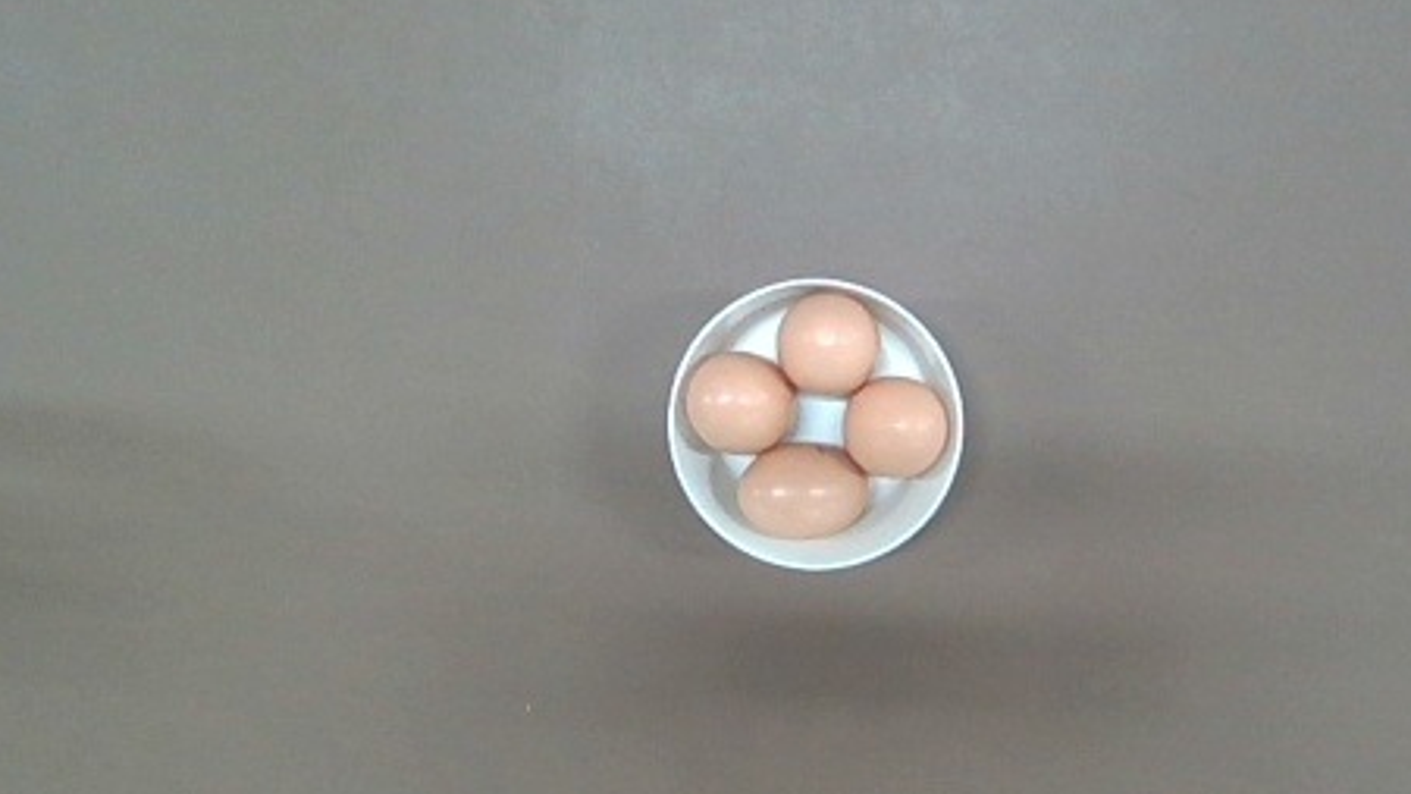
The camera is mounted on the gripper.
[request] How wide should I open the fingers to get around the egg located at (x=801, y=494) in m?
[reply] 0.053
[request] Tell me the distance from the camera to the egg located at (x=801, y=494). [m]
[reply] 0.494
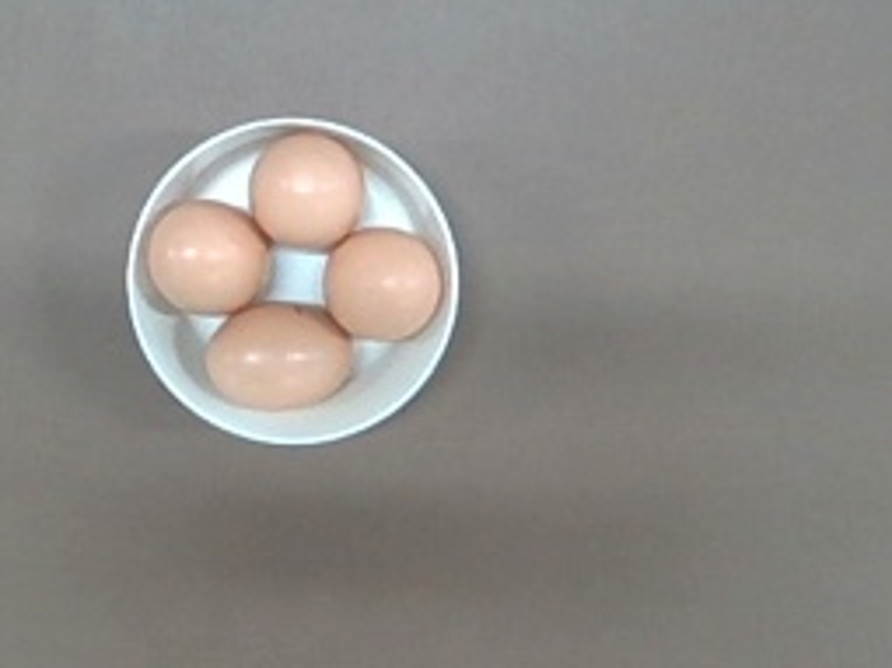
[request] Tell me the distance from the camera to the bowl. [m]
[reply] 0.502
